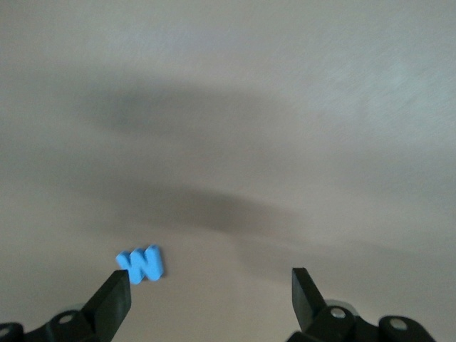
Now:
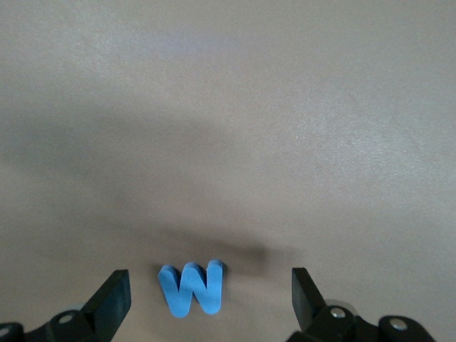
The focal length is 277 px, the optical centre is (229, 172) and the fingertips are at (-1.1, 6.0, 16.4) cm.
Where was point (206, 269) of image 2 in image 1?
[145, 251]
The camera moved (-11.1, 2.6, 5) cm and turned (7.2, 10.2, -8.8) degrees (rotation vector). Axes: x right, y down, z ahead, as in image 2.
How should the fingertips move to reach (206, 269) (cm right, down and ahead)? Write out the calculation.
Same point in image 1: (145, 251)
Lens distortion: small
Corrected for the turn = (145, 251) rotated by (-7.2, -10.2, 8.8) degrees = (66, 278)
Shift in x = 66 - 206 = -140 px
Pixels from centre = 66 - 229 = -163 px
Depth = (focal length · move right - pixels from centre · move ahead) / shift = (277 · (-11.1) - (-163) · 5) / (-140) = (-3074.7 - (-815)) / (-140) = -2259.7 / (-140) = 16.1 cm
Right of the camera = (x - centre x) · depth / focal length = (206 - 229) · 16.1 / 277 = -1.3 cm
Down from the camera = (y - centre y) · depth / focal length = (269 - 172) · 16.1 / 277 = 5.6 cm
Offset = (right, down, depth) - fingertips = (-1.3, 5.6, 16.1) - (-1.1, 6.0, 16.4) = (-0.2, -0.4, -0.3) cm
Would the fingertips close on that exact spot? yes
